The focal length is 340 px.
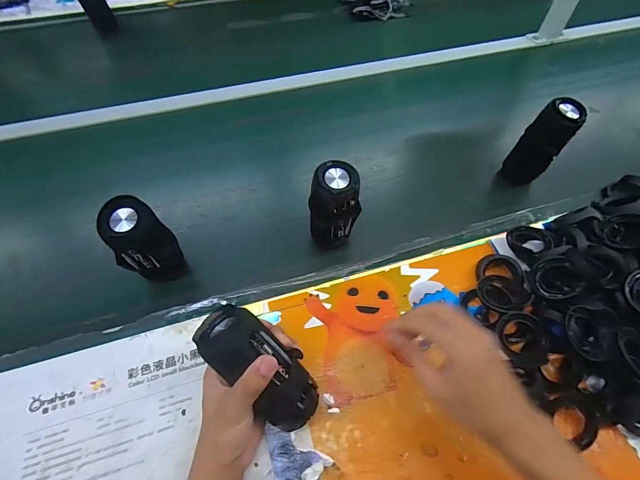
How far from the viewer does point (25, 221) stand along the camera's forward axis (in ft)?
2.94

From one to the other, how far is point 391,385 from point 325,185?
10.67 inches

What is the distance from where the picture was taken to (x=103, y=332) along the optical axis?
0.46 m

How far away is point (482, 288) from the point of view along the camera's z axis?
1.559 feet

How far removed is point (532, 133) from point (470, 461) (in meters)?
0.51

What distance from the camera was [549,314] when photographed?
0.43 metres

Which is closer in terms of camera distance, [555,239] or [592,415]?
[592,415]

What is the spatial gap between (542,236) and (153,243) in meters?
0.56

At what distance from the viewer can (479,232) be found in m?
0.56

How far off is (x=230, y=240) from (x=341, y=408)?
32.3 cm

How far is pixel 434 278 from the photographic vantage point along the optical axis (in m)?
0.51

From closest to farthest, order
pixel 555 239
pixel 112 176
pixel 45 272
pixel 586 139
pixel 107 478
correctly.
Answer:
pixel 107 478
pixel 555 239
pixel 45 272
pixel 586 139
pixel 112 176

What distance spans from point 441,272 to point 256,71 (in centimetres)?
136.4

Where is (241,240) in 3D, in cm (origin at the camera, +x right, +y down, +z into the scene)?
(-13.8, 0.1, 58.9)

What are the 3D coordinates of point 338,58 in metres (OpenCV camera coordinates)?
(0.087, -0.850, 1.567)

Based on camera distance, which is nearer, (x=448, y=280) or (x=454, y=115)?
(x=448, y=280)

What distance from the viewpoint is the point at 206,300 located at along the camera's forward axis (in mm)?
489

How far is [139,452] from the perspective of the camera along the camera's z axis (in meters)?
0.39

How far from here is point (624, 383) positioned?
1.274 ft

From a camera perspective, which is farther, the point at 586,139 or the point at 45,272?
the point at 586,139

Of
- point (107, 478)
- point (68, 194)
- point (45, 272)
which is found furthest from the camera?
point (68, 194)

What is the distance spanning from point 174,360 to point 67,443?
0.461 feet

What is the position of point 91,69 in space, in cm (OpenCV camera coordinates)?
(-83.9, -62.8, 123.3)
